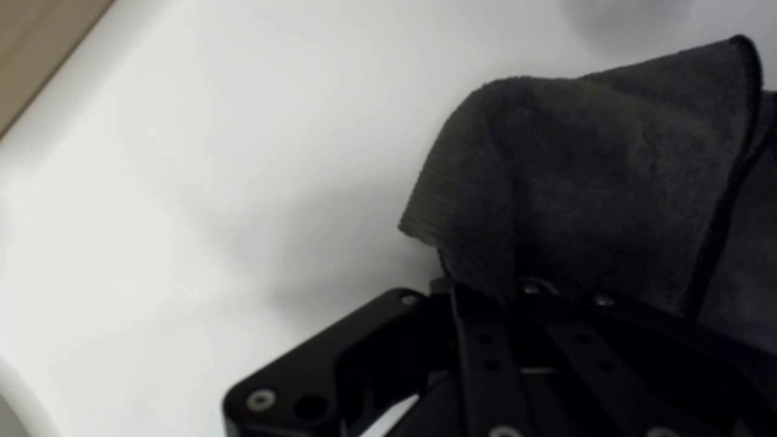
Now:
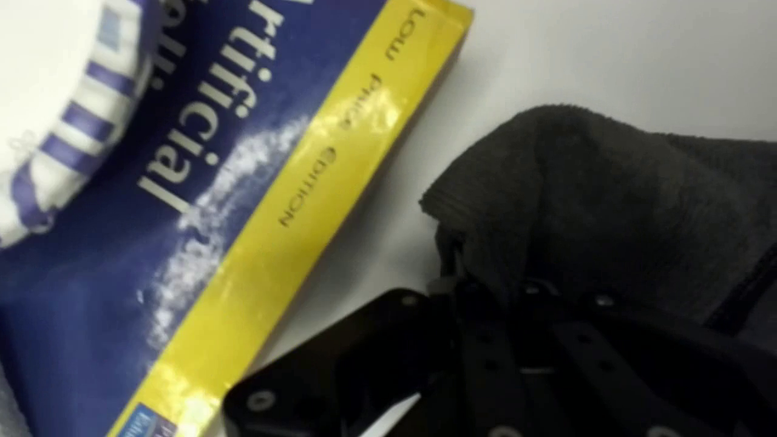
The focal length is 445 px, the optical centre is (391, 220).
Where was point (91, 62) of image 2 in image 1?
out of view
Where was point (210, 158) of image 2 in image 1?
out of view
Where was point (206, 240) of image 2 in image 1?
out of view
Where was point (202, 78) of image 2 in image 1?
out of view
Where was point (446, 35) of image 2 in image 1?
out of view
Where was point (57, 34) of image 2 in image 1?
out of view
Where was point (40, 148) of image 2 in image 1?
out of view
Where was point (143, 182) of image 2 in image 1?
out of view
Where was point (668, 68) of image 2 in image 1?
out of view
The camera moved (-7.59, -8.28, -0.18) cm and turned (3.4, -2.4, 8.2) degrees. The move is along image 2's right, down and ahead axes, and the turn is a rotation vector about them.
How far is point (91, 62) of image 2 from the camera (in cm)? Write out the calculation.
Same point in image 1: out of view, so can't triangulate
Depth ≈ 9.7 cm
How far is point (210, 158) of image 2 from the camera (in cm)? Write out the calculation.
Same point in image 1: out of view, so can't triangulate
Depth ≈ 13.3 cm
